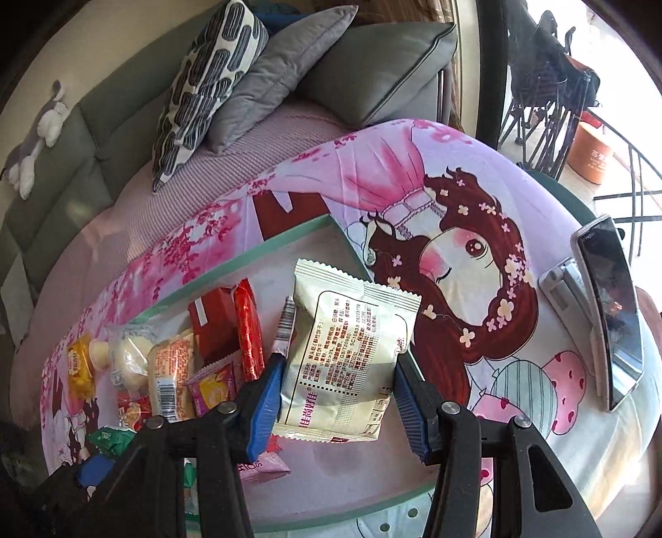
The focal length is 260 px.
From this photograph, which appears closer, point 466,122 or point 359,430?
point 359,430

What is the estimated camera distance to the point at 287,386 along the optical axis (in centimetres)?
10.6

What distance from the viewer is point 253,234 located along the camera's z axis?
0.912 feet

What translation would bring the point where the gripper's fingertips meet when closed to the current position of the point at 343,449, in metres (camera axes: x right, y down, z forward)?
(0.004, 0.076, 0.028)

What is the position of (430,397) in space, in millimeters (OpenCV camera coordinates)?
(34, 38, 82)

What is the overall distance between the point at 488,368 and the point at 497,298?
0.06m

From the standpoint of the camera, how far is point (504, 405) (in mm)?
144

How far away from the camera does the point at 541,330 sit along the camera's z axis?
160 mm

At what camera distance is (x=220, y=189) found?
1.173 ft

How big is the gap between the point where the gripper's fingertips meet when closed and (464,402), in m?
0.10

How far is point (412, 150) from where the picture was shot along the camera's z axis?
291mm

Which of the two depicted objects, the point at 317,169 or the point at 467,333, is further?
the point at 317,169

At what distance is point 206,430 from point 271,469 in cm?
10.6

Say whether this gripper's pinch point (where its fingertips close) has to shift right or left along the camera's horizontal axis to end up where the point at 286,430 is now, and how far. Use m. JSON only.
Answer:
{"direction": "left", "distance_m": 0.024}

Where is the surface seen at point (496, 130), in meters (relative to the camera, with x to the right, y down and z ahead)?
(0.589, -0.591, 0.653)

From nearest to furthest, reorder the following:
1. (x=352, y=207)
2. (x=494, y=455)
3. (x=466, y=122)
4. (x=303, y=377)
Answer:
1. (x=494, y=455)
2. (x=303, y=377)
3. (x=352, y=207)
4. (x=466, y=122)

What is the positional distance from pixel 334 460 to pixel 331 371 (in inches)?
3.88

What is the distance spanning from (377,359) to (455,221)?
0.18 metres

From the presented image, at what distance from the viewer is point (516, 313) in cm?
17.2

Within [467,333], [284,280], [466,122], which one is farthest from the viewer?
[466,122]

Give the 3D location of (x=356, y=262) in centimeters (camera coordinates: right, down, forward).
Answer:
(1.7, -2.5, 20.7)

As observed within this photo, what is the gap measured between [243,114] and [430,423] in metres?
0.52

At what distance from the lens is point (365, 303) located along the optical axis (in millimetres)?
116

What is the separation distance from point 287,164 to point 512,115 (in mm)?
1076

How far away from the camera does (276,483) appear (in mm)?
152

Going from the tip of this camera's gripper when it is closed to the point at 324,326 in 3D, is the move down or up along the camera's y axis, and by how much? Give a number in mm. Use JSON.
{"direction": "up", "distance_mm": 22}
